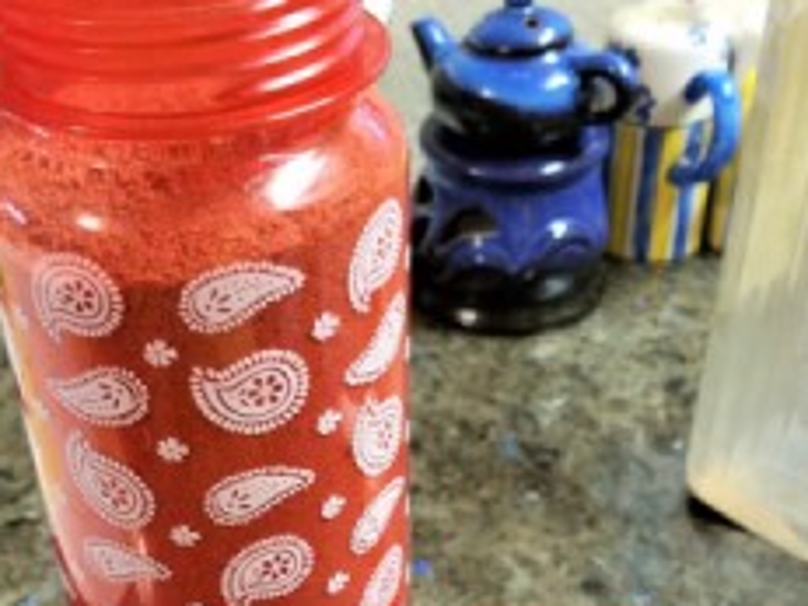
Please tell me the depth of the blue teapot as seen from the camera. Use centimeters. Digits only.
61.5

